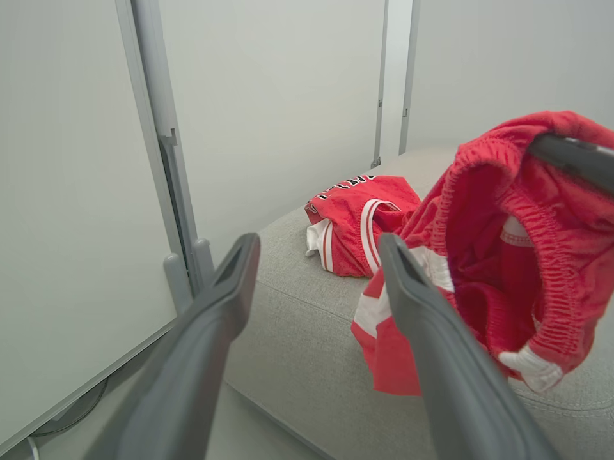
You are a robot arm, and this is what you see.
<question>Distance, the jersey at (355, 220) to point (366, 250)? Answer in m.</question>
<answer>~0.041 m</answer>
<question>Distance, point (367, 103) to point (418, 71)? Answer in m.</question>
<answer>~0.235 m</answer>
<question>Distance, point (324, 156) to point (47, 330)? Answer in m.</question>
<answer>~0.893 m</answer>
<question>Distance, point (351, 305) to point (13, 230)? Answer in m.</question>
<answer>~0.501 m</answer>
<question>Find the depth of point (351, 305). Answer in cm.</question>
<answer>~37.9 cm</answer>
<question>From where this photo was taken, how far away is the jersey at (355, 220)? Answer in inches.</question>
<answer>~15.6 in</answer>
